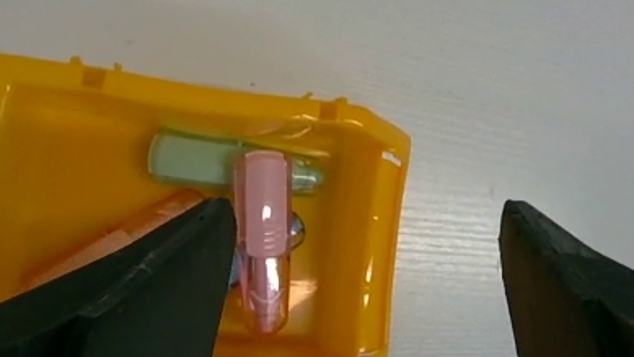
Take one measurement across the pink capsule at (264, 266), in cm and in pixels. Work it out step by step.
Actual span ~ 8.6 cm
Endpoints: (260, 150), (267, 333)
Span in the image = sqrt((267 - 260)**2 + (333 - 150)**2) = 183 px
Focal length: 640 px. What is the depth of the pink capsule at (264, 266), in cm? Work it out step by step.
Depth = focal length * actual span / span in the image = 640 * 8.6 / 183 = 30.1 cm
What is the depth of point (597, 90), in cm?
40.0
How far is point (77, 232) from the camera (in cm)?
28.8
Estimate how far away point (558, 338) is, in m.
0.098
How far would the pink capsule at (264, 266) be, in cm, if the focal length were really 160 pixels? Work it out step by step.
Depth = focal length * actual span / span in the image = 160 * 8.6 / 183 = 7.5 cm
